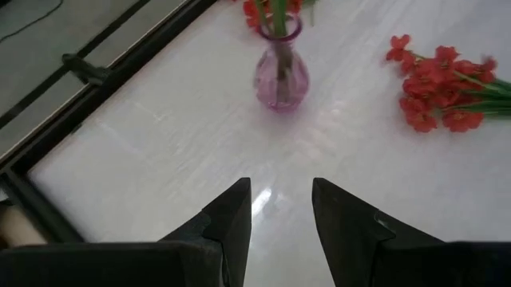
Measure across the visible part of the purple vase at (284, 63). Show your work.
Real size: about 4.6 cm
Edge pixels: (256, 68), (302, 61)
Apparent size = sqrt((302 - 256)^2 + (68 - 61)^2) = 47 px
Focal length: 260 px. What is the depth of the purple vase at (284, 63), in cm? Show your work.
Depth = focal length * real size / apparent size = 260 * 4.6 / 47 = 25.4 cm
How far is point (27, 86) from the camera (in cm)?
140.6
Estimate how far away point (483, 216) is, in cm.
24.1
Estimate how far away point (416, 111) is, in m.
0.279
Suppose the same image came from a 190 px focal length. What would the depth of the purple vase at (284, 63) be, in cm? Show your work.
Depth = focal length * real size / apparent size = 190 * 4.6 / 47 = 18.6 cm
